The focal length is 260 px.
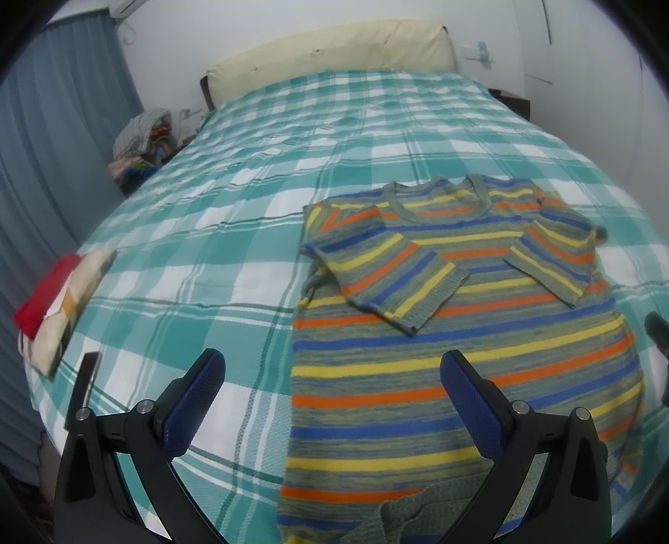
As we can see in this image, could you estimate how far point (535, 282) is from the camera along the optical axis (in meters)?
0.214

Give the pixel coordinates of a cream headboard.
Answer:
[334, 50]

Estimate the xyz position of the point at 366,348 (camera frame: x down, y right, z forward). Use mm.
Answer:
(62, 31, 218)

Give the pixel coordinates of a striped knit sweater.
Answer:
(475, 332)

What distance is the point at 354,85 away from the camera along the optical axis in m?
1.083

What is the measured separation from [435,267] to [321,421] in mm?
190

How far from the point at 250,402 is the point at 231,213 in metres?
0.356

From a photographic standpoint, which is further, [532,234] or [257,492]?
[532,234]

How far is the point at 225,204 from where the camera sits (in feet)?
1.612

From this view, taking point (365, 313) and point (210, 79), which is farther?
point (210, 79)

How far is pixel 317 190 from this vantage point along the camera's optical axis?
0.427m

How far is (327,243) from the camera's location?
280 mm

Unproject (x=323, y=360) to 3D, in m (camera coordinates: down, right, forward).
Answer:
(0.072, -0.006, 0.217)

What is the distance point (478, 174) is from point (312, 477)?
1.467 feet

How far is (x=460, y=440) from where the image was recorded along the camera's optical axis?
143 mm

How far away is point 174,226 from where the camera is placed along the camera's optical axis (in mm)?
495

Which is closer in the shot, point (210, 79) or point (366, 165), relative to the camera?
point (366, 165)

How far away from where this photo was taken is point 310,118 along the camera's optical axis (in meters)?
0.953

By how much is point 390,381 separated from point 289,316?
126 mm
